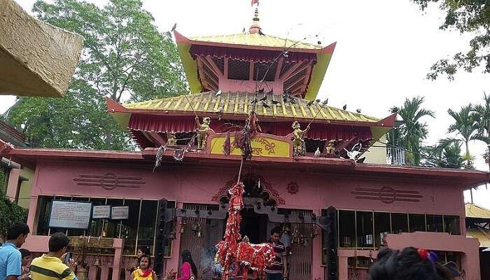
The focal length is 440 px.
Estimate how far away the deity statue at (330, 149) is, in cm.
993.0
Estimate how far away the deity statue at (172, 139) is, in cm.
994.5
